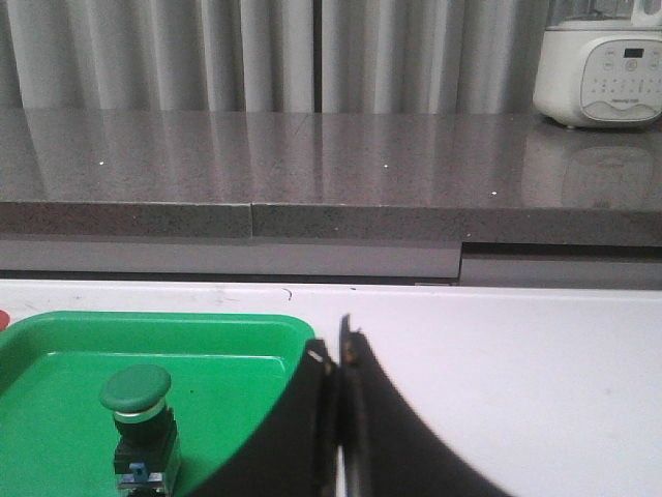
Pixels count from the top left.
What distance separates the white appliance seen at <602, 67> from the camera (millimetres)?
About 835 millimeters from the camera.

distance the green button seen at <140, 425> and the green tray seen at <62, 415>
Answer in millimetres.
Roughly 129 millimeters.

The green tray seen at <62, 415> — depth (millimetres)?
About 376 millimeters from the camera.

More than 660 millimeters between the camera and the green button seen at <140, 425>? (yes/no)
no

For this photo, is point <356, 409> or point <294, 27> closer to the camera?
Point <356, 409> is in front.

What's nearer the camera in this picture, point <41, 353> or point <179, 243>?
Point <41, 353>, I think.

Nearer to camera: point <397, 224>, or point <534, 373>?
Point <534, 373> sits closer.

